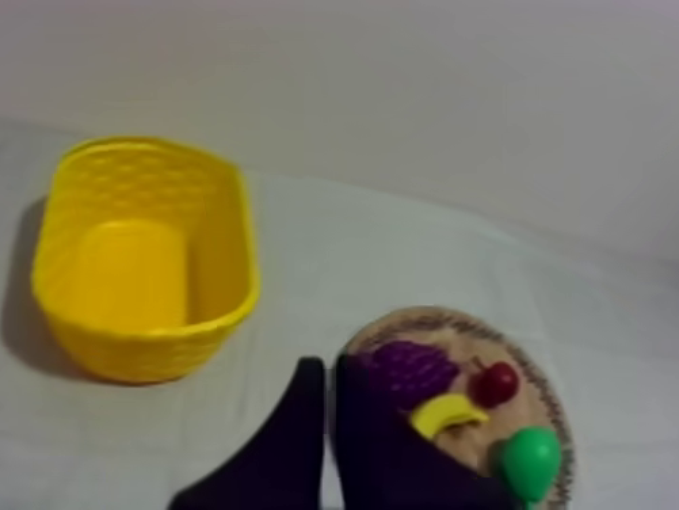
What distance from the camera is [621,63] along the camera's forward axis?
2.213 ft

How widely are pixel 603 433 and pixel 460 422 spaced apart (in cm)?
26.4

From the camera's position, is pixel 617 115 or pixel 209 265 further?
pixel 617 115

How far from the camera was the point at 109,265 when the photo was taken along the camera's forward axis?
51.8 centimetres

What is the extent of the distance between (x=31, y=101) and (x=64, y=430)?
0.436 metres

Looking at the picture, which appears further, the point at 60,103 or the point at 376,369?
the point at 60,103

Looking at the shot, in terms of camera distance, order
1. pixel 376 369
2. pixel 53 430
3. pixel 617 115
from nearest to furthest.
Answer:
pixel 53 430
pixel 376 369
pixel 617 115

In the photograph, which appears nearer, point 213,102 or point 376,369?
point 376,369

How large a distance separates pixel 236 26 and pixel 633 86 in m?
0.603

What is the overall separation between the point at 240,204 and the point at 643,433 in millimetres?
680

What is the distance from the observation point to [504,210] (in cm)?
87.1

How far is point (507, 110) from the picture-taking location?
2.362 feet

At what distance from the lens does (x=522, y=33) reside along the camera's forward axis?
63.0cm

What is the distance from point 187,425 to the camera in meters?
0.447

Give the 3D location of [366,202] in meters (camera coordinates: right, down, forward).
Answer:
(0.040, -0.077, 0.772)

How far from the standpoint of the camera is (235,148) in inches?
27.63

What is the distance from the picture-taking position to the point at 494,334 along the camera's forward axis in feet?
2.223

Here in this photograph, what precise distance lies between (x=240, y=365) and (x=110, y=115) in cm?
37.3

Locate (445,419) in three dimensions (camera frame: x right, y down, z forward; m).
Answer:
(0.112, 0.173, 0.525)

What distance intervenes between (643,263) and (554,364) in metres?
0.544

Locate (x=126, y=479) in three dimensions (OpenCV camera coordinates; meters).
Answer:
(-0.178, 0.189, 0.385)

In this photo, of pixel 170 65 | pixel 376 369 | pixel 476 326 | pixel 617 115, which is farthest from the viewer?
pixel 617 115

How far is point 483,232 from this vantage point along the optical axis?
845mm
